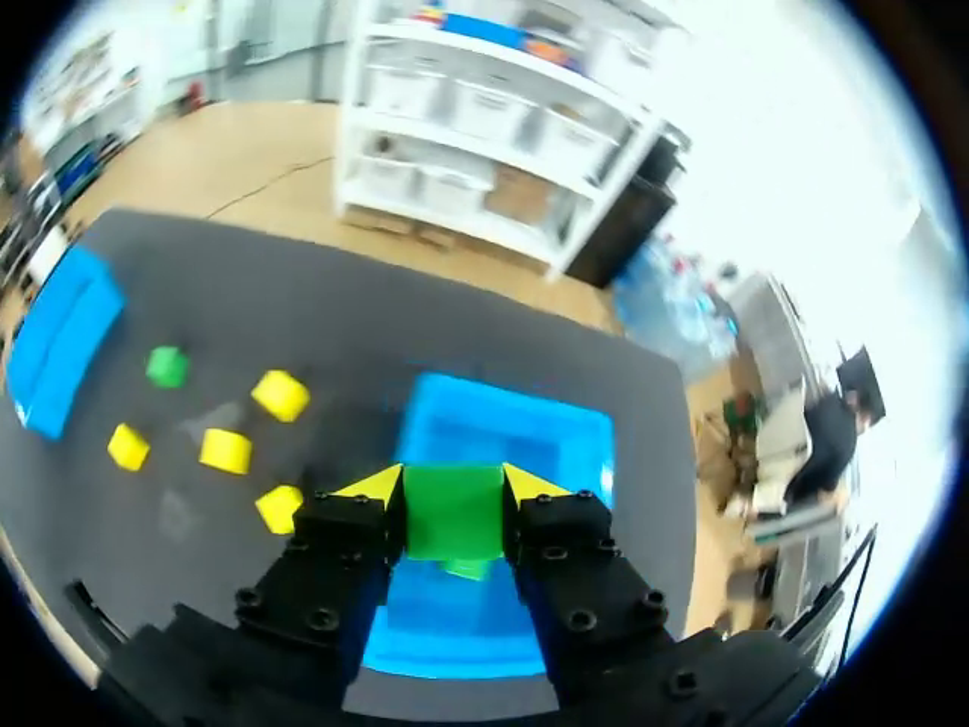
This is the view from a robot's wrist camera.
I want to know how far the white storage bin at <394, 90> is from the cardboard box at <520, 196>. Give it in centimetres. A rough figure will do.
74
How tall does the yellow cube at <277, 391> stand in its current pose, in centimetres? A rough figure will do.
3
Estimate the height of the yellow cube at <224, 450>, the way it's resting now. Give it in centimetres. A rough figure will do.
3
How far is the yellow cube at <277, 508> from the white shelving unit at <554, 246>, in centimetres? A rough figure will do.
152
